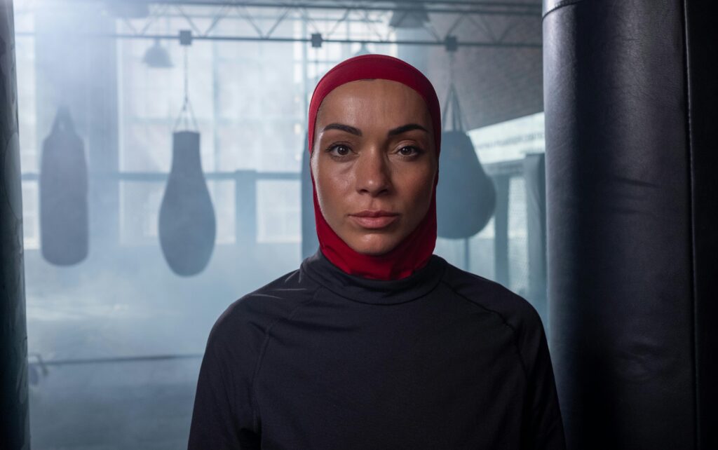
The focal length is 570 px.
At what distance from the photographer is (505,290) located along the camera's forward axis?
0.80m

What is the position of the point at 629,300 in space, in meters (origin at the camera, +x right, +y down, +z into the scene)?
(0.38, 0.11, 0.81)

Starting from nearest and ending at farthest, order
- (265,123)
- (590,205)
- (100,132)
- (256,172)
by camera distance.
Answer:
(590,205) → (256,172) → (100,132) → (265,123)

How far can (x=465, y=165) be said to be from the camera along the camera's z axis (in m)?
4.36

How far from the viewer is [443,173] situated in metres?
5.20

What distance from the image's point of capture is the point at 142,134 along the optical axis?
8.56m

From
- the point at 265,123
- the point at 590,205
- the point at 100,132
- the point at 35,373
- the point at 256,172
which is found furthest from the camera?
the point at 265,123

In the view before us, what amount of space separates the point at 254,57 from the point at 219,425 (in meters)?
9.24

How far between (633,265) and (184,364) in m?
5.09

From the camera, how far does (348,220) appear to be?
2.34 feet

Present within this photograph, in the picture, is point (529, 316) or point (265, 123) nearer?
point (529, 316)

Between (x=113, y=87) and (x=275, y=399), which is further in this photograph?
(x=113, y=87)

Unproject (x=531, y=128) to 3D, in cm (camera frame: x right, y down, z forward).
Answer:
(147, -82, 484)

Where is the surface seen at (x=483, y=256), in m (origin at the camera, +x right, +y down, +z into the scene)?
(1.32, 0.33, 6.00)

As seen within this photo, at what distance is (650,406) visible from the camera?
0.80 meters

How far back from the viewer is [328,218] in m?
0.73

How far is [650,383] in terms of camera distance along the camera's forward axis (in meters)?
0.80

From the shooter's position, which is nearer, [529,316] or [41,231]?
[529,316]

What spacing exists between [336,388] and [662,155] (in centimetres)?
54

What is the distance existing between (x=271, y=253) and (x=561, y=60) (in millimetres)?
7987

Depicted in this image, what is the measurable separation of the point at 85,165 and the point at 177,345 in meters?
2.63

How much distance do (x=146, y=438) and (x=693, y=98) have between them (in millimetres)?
3522

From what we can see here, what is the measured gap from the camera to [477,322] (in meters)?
0.75
